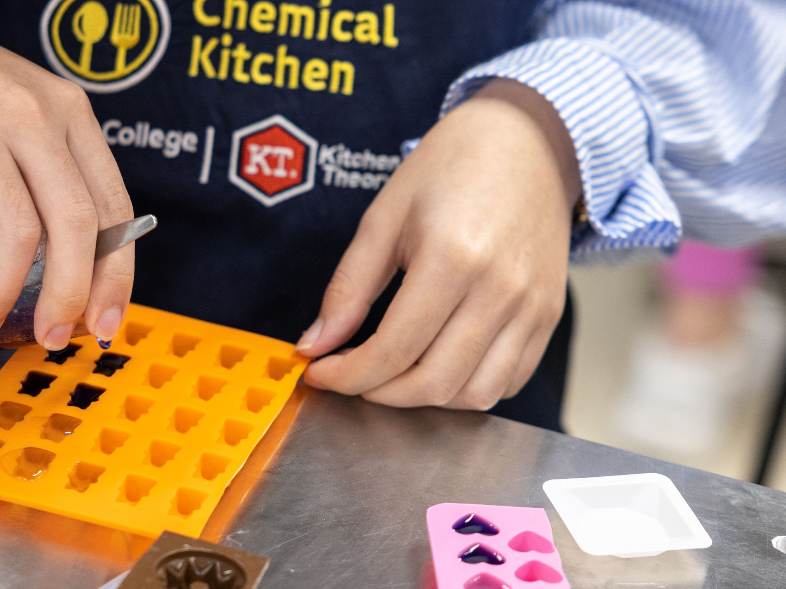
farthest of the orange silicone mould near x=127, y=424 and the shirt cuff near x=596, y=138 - The shirt cuff
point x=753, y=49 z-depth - 28.5 inches
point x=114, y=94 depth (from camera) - 29.5 inches
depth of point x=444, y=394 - 24.6 inches
